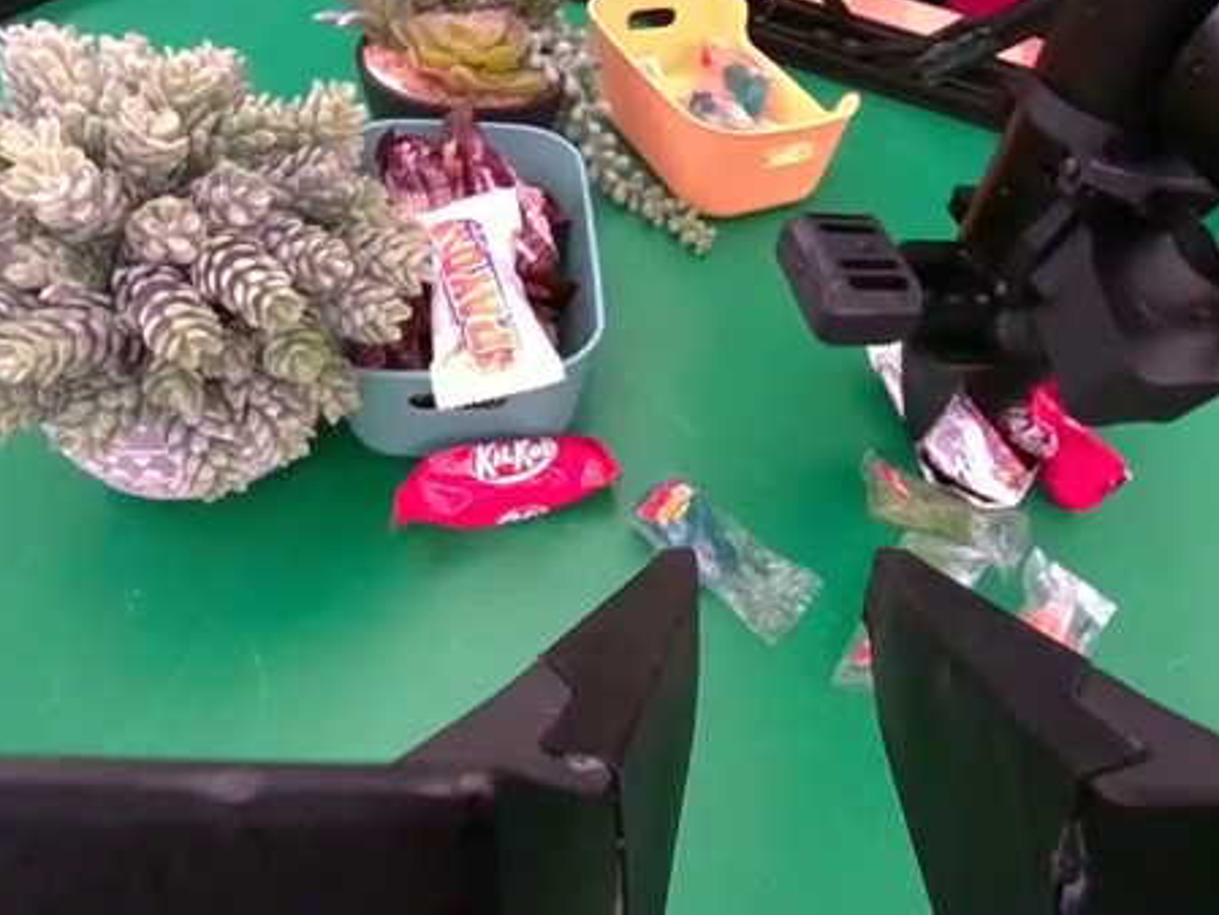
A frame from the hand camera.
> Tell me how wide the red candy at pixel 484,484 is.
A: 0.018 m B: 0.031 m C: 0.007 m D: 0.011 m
B
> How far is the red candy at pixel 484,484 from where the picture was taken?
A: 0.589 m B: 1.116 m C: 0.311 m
C
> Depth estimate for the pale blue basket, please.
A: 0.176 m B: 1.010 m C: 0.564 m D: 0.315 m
D
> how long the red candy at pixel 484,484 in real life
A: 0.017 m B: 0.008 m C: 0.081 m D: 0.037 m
C
